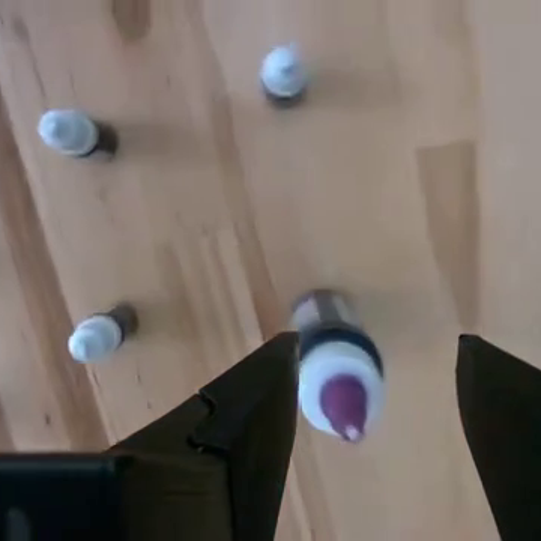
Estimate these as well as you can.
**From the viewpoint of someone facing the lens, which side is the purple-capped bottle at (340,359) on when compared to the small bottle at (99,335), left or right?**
left

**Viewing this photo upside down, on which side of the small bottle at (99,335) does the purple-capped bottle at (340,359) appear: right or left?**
left

